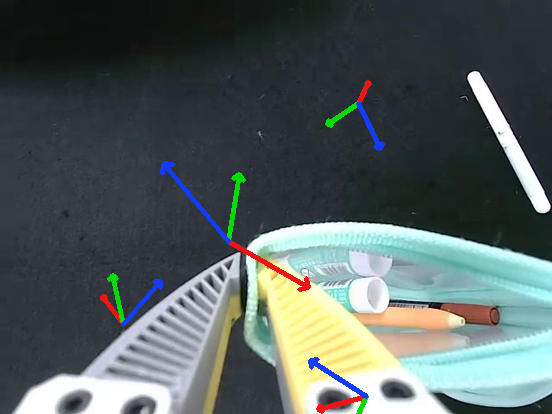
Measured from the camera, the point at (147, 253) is 28.9 centimetres away.
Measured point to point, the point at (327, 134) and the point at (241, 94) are 7.5 centimetres apart.
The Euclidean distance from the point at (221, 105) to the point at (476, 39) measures 21.0 centimetres.
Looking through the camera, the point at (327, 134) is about 30.1 centimetres away.
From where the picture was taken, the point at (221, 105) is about 30.7 centimetres away.
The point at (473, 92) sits 30.5 centimetres from the camera.
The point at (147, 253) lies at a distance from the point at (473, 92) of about 27.7 centimetres.
